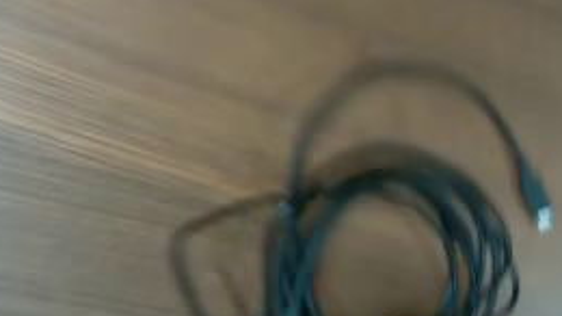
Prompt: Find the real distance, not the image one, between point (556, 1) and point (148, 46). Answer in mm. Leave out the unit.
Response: 236

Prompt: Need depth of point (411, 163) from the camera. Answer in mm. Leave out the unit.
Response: 377

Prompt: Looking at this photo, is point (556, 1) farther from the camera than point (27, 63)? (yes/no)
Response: yes

